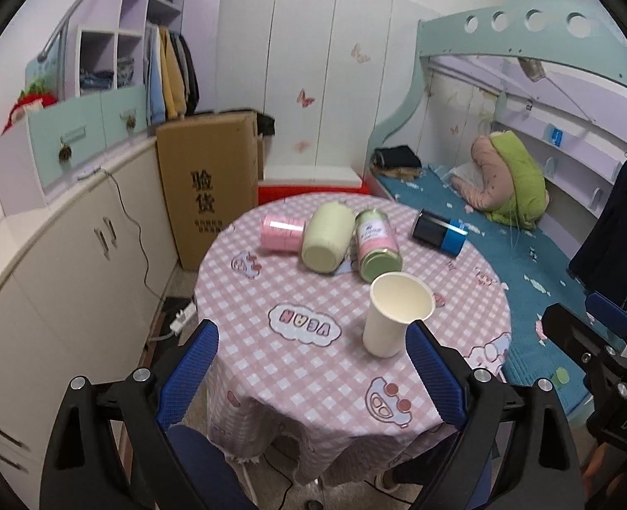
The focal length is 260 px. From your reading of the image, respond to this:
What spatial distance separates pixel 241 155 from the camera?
1.04 meters

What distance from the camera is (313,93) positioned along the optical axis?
1503 mm

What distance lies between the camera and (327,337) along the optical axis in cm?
31.6

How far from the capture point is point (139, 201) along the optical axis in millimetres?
883

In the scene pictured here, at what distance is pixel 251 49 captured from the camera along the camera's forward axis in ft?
4.09

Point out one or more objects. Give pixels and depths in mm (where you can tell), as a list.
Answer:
- white paper cup (392,315)
- cardboard box (208,193): 1128 mm
- bed (519,255): 1031 mm
- pink checked cloth (312,358): 289 mm

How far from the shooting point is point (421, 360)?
0.10 m

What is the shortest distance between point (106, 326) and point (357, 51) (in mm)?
2062

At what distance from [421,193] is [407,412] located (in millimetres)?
1502

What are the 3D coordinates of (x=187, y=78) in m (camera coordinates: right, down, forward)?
(-0.755, -1.055, 1.108)

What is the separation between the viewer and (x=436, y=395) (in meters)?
0.08

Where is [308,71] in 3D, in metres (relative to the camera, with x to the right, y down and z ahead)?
(-0.031, -1.242, 1.401)

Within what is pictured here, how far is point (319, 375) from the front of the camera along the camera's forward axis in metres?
0.27

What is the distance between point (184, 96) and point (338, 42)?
1072 millimetres

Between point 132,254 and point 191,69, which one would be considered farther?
point 191,69

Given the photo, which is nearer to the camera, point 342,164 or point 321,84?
point 321,84

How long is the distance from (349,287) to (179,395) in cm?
33.8

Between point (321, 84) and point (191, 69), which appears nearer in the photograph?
point (191, 69)
